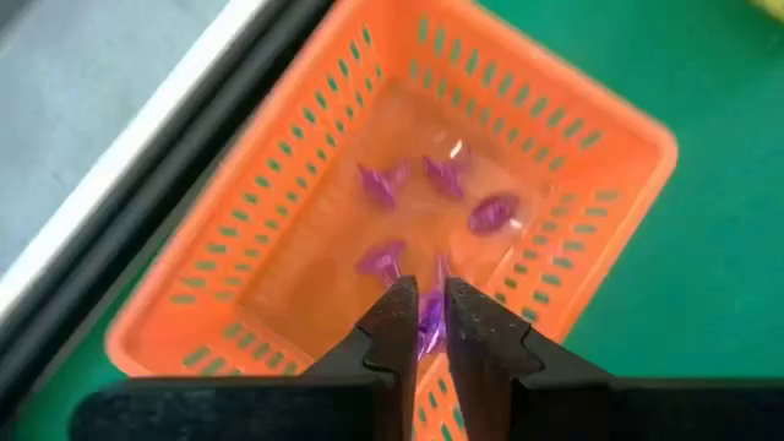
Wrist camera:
jaw tip to the purple trinket located at (428, 315) distance	0.061 meters
the orange basket located at (613, 123) sideways distance from gripper	Right by 0.057 meters
Wrist image vertical direction from the gripper's centerline for the orange basket located at (613, 123)	Up
